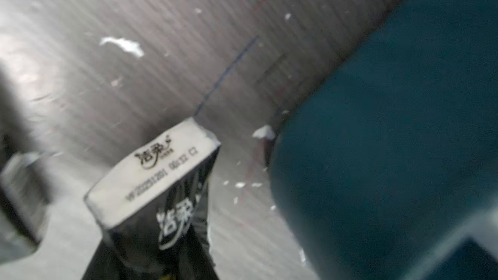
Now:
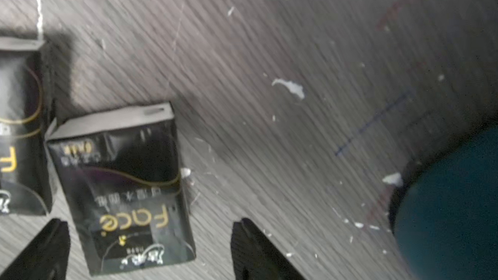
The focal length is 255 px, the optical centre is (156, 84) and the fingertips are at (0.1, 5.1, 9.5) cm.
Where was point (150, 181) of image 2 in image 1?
out of view
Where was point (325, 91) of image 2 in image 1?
[165, 45]
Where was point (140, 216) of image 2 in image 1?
out of view
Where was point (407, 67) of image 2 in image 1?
[249, 8]
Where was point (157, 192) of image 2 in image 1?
out of view
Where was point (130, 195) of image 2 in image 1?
out of view
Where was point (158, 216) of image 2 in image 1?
out of view
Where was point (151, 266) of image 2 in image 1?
out of view
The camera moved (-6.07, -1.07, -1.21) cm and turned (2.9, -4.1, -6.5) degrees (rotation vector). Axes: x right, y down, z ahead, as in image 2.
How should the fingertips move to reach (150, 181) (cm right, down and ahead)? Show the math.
Match in image 1: out of view, so can't triangulate
Estimated depth ≈ 9.1 cm
Right of the camera ≈ -0.2 cm
Down from the camera ≈ 3.2 cm
From the fingertips = (right, down, depth) - fingertips = (-0.2, 3.2, 9.1) - (0.1, 5.1, 9.5) = (-0.3, -1.9, -0.4) cm
Between the fingers? no
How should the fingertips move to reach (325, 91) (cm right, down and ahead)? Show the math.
Match in image 1: (165, 45)
Lens distortion: small
Corrected for the turn = (165, 45) rotated by (-2.9, 4.1, 6.5) degrees = (187, 60)
Shift in x = 187 - 325 = -138 px
Pixels from centre = 187 - 156 = 31 px
Depth = (focal length × move right - pixels from centre × move ahead) / shift = (255 × (-6.07) - 31 × (-1.21)) / (-138) = (-1547.85 - (-37.51)) / (-138) = -1510.34 / (-138) = 10.9 cm
Right of the camera = (x - centre x) × depth / focal length = (325 - 156) × 10.9 / 255 = 7.2 cm
Down from the camera = (y - centre y) × depth / focal length = (91 - 84) × 10.9 / 255 = 0.3 cm
From the fingertips = (right, down, depth) - fingertips = (7.2, 0.3, 10.9) - (0.1, 5.1, 9.5) = (7.1, -4.8, 1.4) cm
Between the fingers? no
